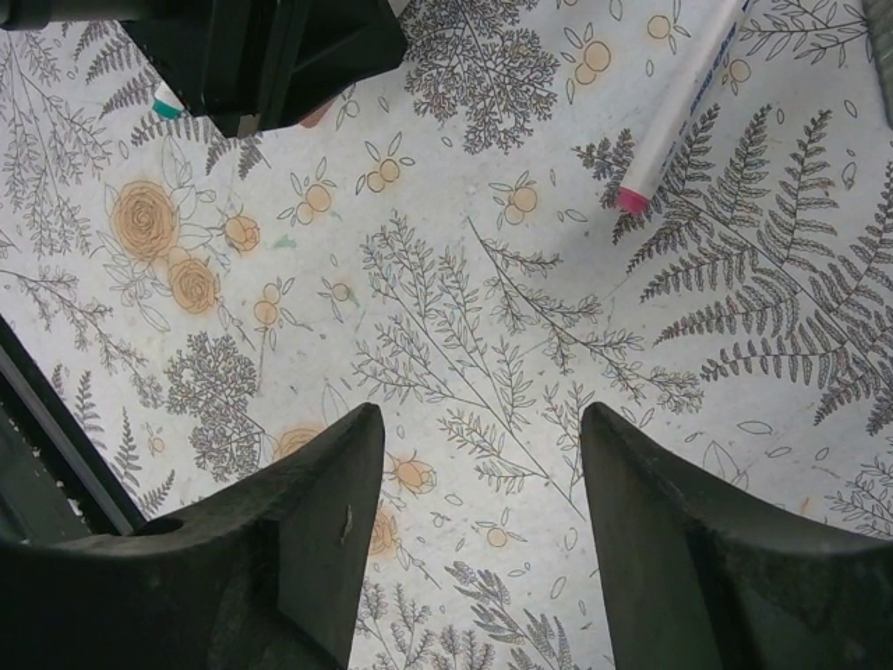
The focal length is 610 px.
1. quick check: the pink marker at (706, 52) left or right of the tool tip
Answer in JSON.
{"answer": "right"}
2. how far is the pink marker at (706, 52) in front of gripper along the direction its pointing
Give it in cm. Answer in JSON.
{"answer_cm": 13}
